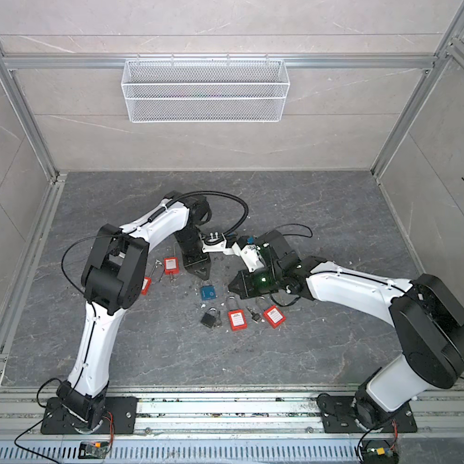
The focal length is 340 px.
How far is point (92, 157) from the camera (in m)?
1.221
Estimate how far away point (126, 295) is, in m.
0.574
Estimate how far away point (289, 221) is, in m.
1.103
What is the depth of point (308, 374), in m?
0.811
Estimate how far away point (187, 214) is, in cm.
74.6
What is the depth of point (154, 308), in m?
0.911
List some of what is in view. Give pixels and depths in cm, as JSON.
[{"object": "small black padlock", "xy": [209, 318], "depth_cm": 89.2}]
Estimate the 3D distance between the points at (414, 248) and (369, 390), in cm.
61.1
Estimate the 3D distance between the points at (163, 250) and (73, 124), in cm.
50.8
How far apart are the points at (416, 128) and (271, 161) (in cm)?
46.1
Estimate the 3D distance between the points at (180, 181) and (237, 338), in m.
0.569
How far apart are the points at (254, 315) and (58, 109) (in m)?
0.850
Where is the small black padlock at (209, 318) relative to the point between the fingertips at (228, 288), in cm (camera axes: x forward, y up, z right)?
0.9, -8.2, -4.9
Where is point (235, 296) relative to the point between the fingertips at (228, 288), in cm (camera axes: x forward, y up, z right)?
4.7, -3.4, 2.2
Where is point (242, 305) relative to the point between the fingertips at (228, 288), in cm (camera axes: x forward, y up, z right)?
3.3, -5.5, 4.1
